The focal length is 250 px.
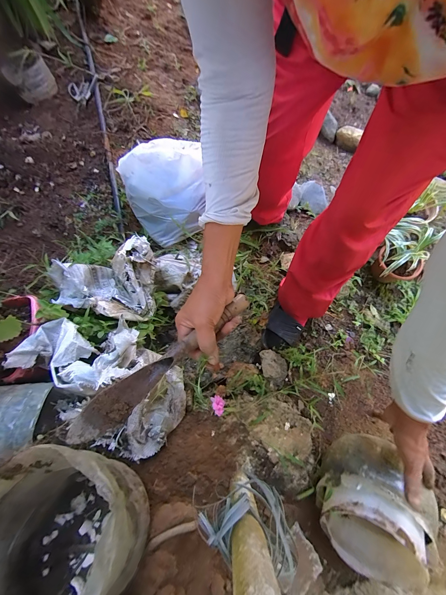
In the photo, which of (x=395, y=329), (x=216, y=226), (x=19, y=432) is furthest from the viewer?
(x=395, y=329)

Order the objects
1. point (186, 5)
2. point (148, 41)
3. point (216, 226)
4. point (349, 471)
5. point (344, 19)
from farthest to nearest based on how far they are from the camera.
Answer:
point (148, 41), point (349, 471), point (216, 226), point (186, 5), point (344, 19)

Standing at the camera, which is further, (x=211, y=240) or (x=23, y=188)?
(x=23, y=188)

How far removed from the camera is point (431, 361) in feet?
1.016

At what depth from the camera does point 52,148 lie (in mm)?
933

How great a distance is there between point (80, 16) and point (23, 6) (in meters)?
0.257

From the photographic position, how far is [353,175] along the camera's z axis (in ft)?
1.361

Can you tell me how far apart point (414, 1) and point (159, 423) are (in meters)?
0.656

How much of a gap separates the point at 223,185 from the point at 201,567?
0.622 metres

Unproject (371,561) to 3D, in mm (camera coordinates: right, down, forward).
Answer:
(270, 481, 457)

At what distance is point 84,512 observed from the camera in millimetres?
449

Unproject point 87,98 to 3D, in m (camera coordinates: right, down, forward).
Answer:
(-0.604, -0.882, 1.111)

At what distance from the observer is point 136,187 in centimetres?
70.9

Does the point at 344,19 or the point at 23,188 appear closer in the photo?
the point at 344,19

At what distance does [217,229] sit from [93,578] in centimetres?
38.2

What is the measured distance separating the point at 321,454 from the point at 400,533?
0.701ft

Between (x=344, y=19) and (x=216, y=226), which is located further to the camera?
(x=216, y=226)

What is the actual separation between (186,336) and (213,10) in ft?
1.088

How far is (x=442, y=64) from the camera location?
0.189 m

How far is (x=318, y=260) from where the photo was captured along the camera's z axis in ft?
1.924

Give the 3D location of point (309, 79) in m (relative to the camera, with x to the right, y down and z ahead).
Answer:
(0.141, -0.357, 0.409)

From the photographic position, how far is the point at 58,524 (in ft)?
1.426

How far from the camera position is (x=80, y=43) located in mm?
1231
